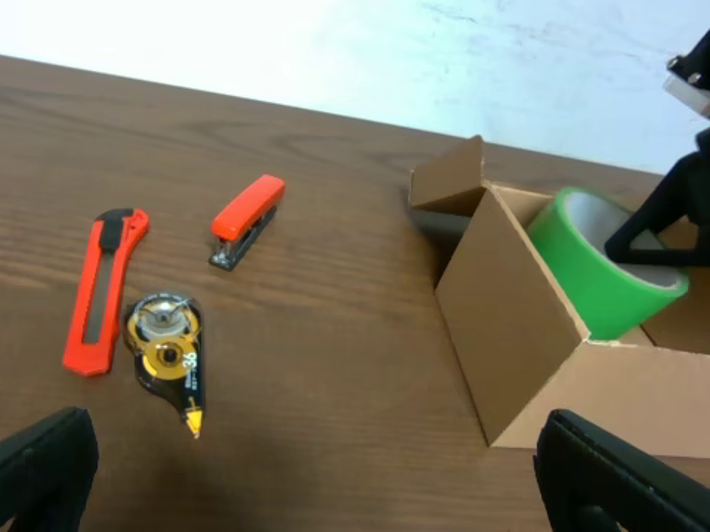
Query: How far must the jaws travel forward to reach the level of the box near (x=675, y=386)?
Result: 12.0cm
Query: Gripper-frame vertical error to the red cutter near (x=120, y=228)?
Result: Down by 5.3cm
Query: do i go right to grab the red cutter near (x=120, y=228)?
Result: No
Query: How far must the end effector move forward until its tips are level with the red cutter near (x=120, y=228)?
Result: 24.8cm
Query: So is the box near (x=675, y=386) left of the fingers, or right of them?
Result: Right
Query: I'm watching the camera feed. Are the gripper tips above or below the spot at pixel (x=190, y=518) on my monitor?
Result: Above
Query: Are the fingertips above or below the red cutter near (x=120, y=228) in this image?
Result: Below
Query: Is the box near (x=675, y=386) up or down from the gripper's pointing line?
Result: Down
